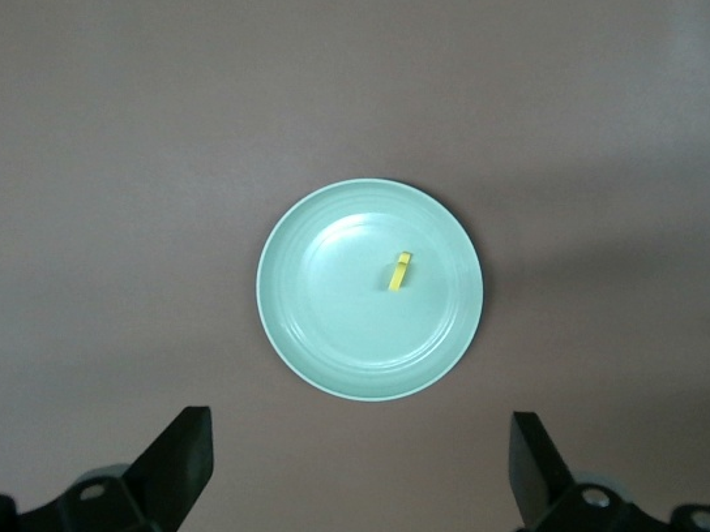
How much should the hand move in the plane at right angles to the fingers to point right at the thin yellow letter at (401, 270)?
16 millimetres to the right, 15 millimetres up.

Please report the distance between the fingertips and the green plate at (326, 318).
309 millimetres.

